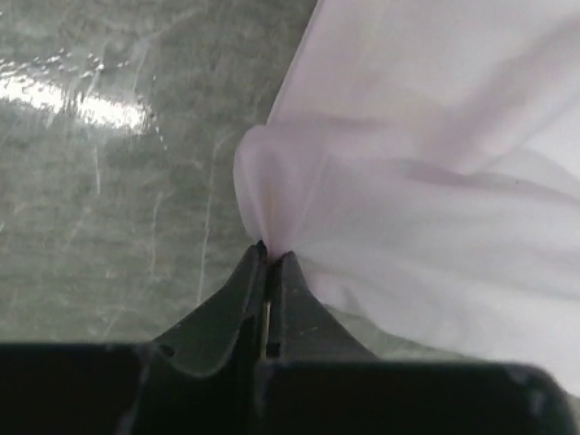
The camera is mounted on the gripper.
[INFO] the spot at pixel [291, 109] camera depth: 21.0cm
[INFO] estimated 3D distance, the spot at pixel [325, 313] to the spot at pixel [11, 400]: 6.8cm
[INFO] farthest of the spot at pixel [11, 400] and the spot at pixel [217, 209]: the spot at pixel [217, 209]
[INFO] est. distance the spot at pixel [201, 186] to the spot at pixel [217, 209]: 1.3cm
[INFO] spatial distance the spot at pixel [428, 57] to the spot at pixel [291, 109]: 6.1cm
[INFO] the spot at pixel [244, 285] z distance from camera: 11.2cm
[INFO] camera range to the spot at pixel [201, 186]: 21.9cm
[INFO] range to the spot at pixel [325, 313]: 9.6cm
